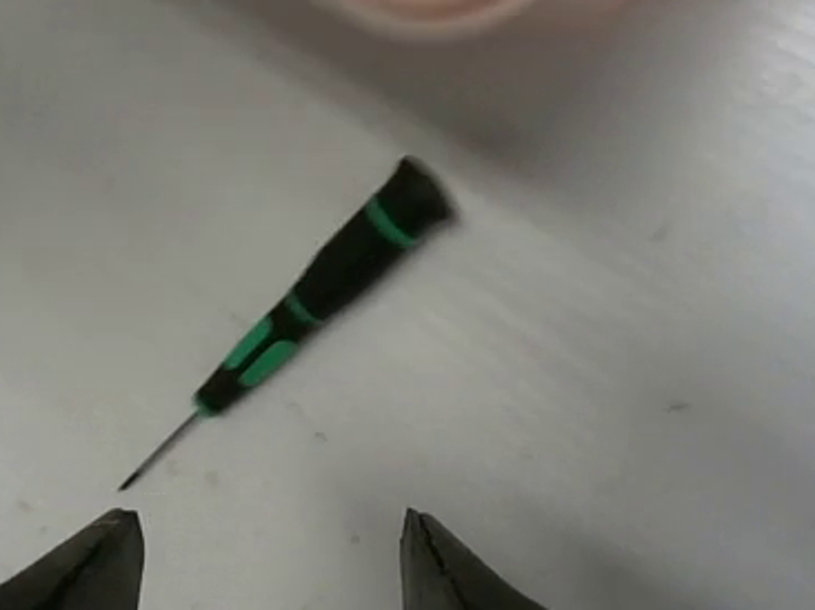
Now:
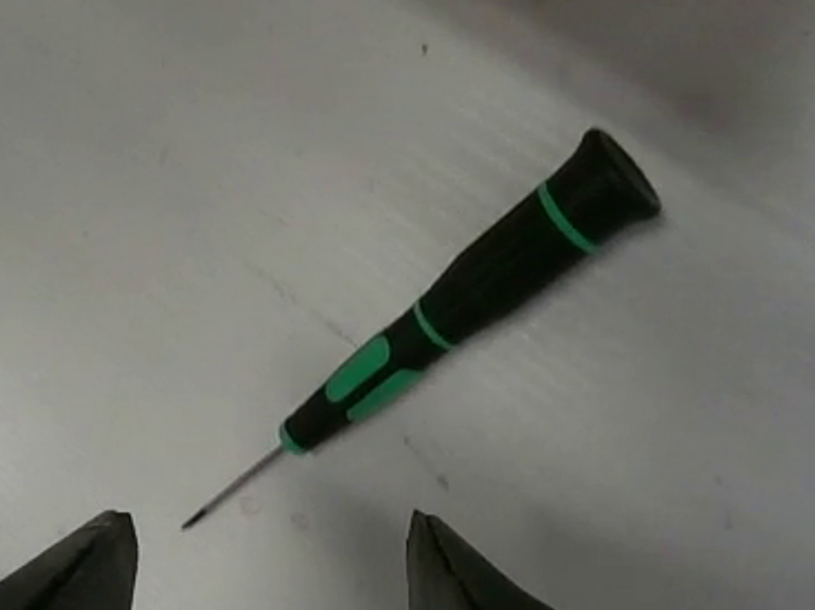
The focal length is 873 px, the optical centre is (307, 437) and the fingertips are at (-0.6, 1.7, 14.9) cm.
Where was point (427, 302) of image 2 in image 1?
[299, 289]
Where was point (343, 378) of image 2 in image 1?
[238, 351]
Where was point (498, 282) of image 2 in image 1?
[350, 271]
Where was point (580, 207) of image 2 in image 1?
[399, 210]
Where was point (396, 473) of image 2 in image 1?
[284, 431]
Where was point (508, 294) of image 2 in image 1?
[358, 280]
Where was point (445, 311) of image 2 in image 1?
[313, 294]
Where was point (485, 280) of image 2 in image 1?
[340, 270]
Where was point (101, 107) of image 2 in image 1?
[59, 151]
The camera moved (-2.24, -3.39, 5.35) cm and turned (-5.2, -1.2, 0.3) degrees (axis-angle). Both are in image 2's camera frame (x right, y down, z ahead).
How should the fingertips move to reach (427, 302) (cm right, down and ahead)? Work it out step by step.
In image 1: (299, 289)
Lens distortion: small
Without the rotation = (299, 289) rotated by (5.2, 1.2, -0.3) degrees = (316, 206)
Disparity in x = 316 - 427 = -111 px
Pixels from centre = 316 - 307 = 9 px
Depth = (focal length × move right - pixels from centre × move ahead) / disparity = (873 × (-2.24) - 9 × 5.35) / (-111) = (-1955.52 - 48.15) / (-111) = -2003.67 / (-111) = 18.1 cm
Right of the camera = (x - centre x) × depth / focal length = (427 - 307) × 18.1 / 873 = 2.5 cm
Down from the camera = (y - centre y) × depth / focal length = (302 - 437) × 18.1 / 873 = -2.8 cm
From the fingertips = (right, down, depth) - fingertips = (2.5, -2.8, 18.1) - (-0.6, 1.7, 14.9) = (3.1, -4.5, 3.2) cm
Would closing now pinch that exact spot? no
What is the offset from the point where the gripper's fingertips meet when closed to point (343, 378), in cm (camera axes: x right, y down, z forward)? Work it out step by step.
In image 1: (238, 351)
Lens distortion: small
Without the rotation = (238, 351) rotated by (5.2, 1.2, -0.3) degrees = (255, 271)
Disparity in y = 271 - 378 = -107 px
Pixels from centre = 271 - 437 = -166 px
Depth = (focal length × move down - pixels from centre × move ahead) / disparity = (873 × (-3.39) - (-166) × 5.35) / (-107) = (-2959.47 - (-888.1)) / (-107) = -2071.37 / (-107) = 19.4 cm
Right of the camera = (x - centre x) × depth / focal length = (343 - 307) × 19.4 / 873 = 0.8 cm
Down from the camera = (y - centre y) × depth / focal length = (378 - 437) × 19.4 / 873 = -1.3 cm
From the fingertips = (right, down, depth) - fingertips = (0.8, -1.3, 19.4) - (-0.6, 1.7, 14.9) = (1.4, -3.0, 4.5) cm
Would closing now pinch that exact spot? no
